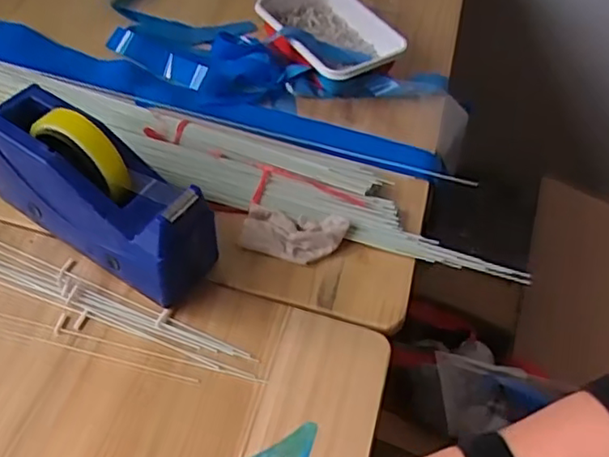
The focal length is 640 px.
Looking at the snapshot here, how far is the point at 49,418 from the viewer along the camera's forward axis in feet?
1.51

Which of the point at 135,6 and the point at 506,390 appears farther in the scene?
the point at 135,6

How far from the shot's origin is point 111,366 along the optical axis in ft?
1.59

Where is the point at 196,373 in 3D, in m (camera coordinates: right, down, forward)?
(-0.083, 0.111, 0.487)

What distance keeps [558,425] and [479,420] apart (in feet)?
1.24

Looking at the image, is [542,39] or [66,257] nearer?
[66,257]

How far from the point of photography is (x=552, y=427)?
317 millimetres

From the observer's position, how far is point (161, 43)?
72.1 centimetres

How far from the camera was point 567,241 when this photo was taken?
1.01m

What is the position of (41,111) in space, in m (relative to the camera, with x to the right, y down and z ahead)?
(-0.218, -0.097, 0.521)

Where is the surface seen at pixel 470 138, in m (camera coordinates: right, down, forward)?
(0.396, -0.214, 1.548)

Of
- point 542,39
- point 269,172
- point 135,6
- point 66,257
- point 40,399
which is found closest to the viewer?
point 40,399

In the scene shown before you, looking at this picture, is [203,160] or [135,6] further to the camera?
[135,6]

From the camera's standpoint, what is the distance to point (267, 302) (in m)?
0.54

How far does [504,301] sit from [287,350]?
38.4 cm

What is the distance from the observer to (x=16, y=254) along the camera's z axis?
0.54m

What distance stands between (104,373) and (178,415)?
67 mm

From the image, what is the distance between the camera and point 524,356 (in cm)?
115.3

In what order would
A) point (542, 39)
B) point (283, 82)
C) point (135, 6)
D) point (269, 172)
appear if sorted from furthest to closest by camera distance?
1. point (542, 39)
2. point (135, 6)
3. point (283, 82)
4. point (269, 172)

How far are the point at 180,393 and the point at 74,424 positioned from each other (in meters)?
0.08

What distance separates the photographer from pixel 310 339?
0.53 metres

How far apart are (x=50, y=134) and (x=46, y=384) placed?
19.2cm

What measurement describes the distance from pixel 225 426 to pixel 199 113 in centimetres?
33.3
